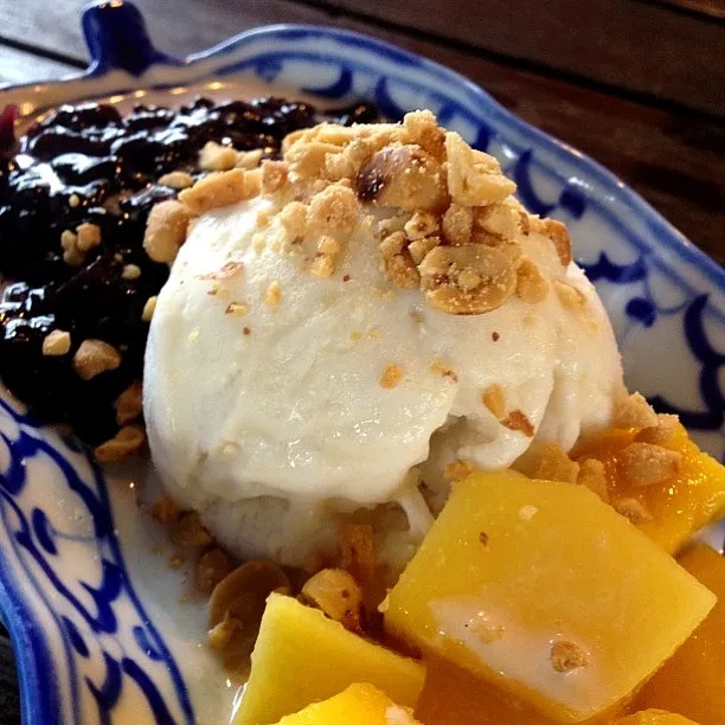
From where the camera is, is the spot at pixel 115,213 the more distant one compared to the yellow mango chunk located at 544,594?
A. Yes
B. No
A.
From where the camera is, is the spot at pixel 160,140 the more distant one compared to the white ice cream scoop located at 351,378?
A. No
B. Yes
B.
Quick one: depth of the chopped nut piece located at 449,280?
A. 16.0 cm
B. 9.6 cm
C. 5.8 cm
A.
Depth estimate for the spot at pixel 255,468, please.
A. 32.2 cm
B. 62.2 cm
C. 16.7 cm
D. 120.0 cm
C.
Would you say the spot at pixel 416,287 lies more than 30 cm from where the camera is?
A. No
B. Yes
A.
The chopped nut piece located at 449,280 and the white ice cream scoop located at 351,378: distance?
1.7 cm
